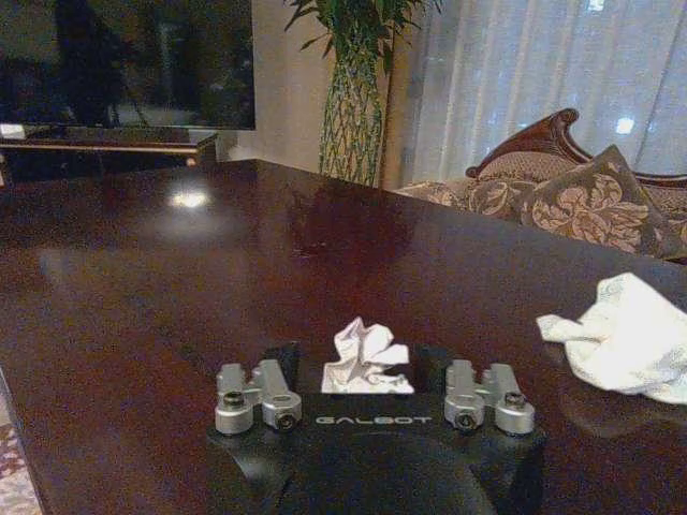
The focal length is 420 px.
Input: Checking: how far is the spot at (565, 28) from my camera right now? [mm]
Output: 1972
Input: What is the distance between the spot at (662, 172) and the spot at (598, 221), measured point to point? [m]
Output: 1.024
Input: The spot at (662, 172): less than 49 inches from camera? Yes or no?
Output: No.
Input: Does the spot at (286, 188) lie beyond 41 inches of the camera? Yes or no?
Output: No.
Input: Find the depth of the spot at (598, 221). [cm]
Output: 117.7
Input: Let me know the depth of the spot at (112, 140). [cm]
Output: 230.5
